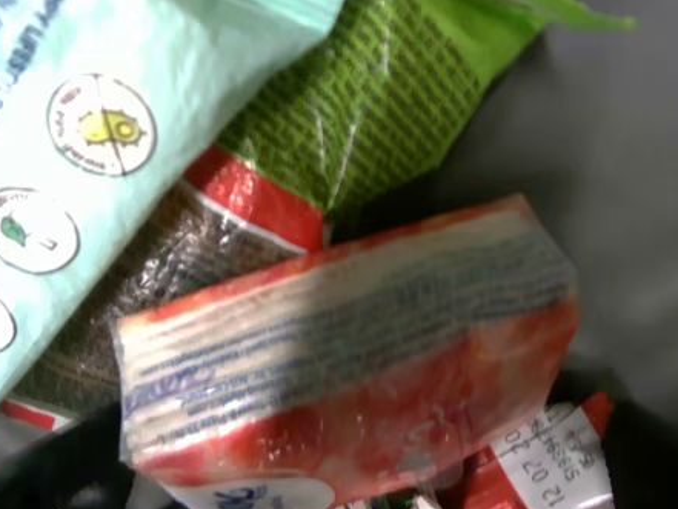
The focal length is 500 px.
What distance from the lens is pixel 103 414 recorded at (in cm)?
8.9

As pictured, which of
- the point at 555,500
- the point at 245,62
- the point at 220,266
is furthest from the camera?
the point at 555,500

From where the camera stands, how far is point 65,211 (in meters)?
0.069

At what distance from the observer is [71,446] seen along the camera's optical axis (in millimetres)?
78

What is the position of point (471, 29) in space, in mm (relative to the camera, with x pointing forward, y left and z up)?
(75, -20, 35)

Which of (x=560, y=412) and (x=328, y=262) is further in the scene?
(x=560, y=412)

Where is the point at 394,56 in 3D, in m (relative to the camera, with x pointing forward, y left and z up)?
(0.072, -0.008, 0.029)

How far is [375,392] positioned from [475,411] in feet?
0.064

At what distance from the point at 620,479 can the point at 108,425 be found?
90 millimetres

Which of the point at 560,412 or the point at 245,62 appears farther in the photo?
the point at 560,412

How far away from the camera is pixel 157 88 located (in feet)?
0.205

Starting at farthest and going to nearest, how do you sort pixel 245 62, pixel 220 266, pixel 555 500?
1. pixel 555 500
2. pixel 220 266
3. pixel 245 62

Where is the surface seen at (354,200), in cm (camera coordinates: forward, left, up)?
(8.6, -0.3, 0.9)

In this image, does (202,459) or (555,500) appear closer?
(202,459)

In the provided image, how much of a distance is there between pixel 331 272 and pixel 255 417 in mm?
24

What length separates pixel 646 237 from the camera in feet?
0.355

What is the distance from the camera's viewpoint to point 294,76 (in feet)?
0.238

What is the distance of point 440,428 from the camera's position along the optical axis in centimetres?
8.0

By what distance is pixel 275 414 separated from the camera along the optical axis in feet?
0.234

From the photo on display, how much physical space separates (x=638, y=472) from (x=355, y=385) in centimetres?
5.0

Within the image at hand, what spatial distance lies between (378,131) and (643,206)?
0.068 meters

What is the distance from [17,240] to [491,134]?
0.280 feet

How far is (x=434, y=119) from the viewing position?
0.264 ft
